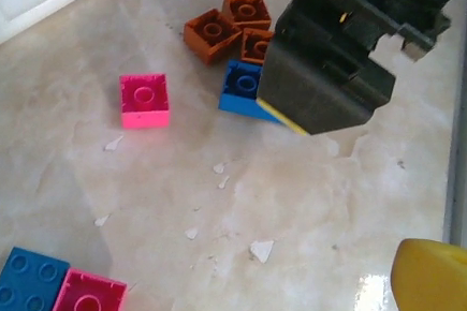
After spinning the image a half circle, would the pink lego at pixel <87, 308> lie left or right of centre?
right
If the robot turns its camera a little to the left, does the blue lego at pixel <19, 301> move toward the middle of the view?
yes
